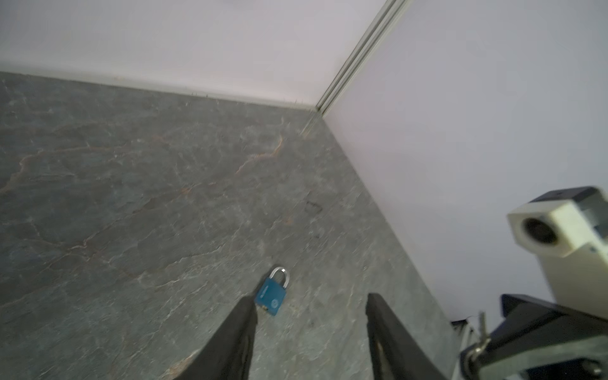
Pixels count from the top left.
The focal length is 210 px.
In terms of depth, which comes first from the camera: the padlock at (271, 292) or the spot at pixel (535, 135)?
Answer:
the padlock at (271, 292)
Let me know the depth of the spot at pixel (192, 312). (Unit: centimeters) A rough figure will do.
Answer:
26 centimeters
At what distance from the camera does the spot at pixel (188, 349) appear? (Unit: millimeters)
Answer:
241 millimeters
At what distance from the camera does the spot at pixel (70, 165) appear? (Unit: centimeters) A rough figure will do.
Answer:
27 centimeters
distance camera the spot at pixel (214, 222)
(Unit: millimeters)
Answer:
330 millimeters
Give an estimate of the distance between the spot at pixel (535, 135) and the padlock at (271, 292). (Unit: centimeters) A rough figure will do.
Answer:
58 centimeters
